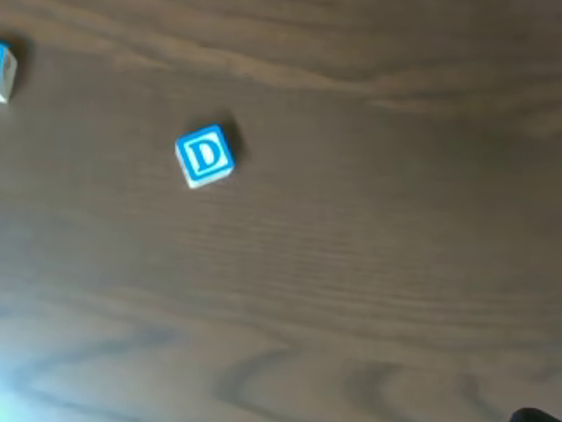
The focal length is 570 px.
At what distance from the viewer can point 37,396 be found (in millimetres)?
355

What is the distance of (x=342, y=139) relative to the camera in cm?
41.5

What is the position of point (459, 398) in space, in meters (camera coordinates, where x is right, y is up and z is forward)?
(0.126, -0.134, 0.411)

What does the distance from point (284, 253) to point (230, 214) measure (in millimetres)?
46

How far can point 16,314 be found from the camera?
358 millimetres

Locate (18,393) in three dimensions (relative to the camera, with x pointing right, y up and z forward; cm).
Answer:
(-17.4, -12.0, 35.3)

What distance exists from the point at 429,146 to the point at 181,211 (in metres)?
0.185

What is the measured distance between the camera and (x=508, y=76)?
0.445 meters

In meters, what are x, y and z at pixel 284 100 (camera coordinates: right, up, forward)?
(0.001, 0.077, 0.409)

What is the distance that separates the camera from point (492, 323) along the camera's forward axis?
422mm

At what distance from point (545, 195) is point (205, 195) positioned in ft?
0.820

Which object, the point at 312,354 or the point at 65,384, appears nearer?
the point at 65,384

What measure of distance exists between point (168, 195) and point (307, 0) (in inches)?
6.76

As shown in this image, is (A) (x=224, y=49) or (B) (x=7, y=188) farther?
(A) (x=224, y=49)

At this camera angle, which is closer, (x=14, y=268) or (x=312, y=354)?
(x=14, y=268)

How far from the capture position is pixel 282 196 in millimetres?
402

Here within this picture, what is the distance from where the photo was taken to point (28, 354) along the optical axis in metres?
0.356

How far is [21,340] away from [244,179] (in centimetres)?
18.6

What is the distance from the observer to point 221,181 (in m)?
0.394

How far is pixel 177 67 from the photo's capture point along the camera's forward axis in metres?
0.397

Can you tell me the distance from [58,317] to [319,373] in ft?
0.598
